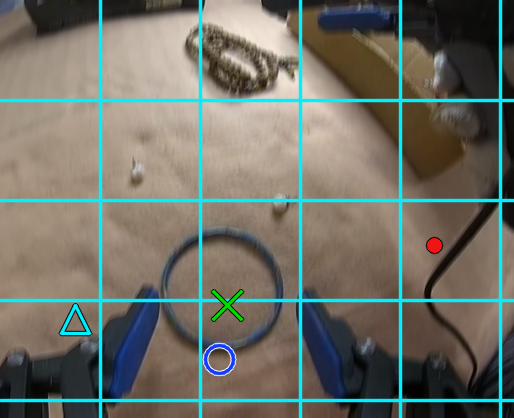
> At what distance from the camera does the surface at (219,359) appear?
about 127mm
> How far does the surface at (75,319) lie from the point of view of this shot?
about 112mm
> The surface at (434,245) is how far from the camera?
about 203mm
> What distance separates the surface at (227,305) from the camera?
about 141mm
